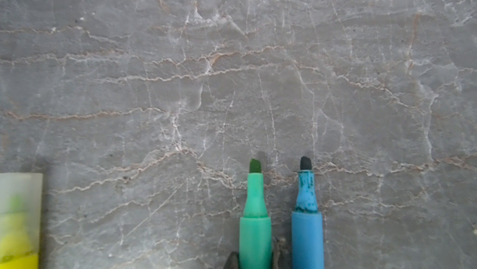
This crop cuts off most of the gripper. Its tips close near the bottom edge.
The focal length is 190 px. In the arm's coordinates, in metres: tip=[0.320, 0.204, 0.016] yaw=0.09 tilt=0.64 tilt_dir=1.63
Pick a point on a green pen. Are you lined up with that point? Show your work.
Green pen: at (256, 241)
Going straight down, the gripper lands at: (252, 263)
Gap right in the image ≈ 0.001 m
Gap up in the image ≈ 0.012 m
Image right, in the arm's axes = (cos(yaw), sin(yaw)) = (cos(0.09), sin(0.09)) = (0.996, 0.090)
Image up, in the arm's axes = (-sin(yaw), cos(yaw)) = (-0.090, 0.996)
Move = gap right · image right + gap up · image up = 0.001 · (0.996, 0.090) + 0.012 · (-0.090, 0.996) = (0.000, 0.012) m
Goal = tip + move = (0.320, 0.204) + (0.000, 0.012) = (0.320, 0.216) m
Distance to move = √(0.000² + 0.012²) = 0.012 m
Lined up (within 0.02 m)? 0.012 < 0.02, so yes
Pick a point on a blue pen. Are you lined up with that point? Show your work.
Blue pen: at (308, 239)
Going straight down, the gripper lands at: (252, 263)
Gap right in the image ≈ 0.025 m
Gap up in the image ≈ 0.012 m
Image right, in the arm's axes = (cos(yaw), sin(yaw)) = (cos(0.09), sin(0.09)) = (0.996, 0.090)
Image up, in the arm's axes = (-sin(yaw), cos(yaw)) = (-0.090, 0.996)
Move = gap right · image right + gap up · image up = 0.025 · (0.996, 0.090) + 0.012 · (-0.090, 0.996) = (0.024, 0.014) m
Goal = tip + move = (0.320, 0.204) + (0.024, 0.014) = (0.344, 0.218) m
Distance to move = √(0.024² + 0.014²) = 0.028 m
Lined up (within 0.02 m)? 0.028 ≥ 0.02, so no
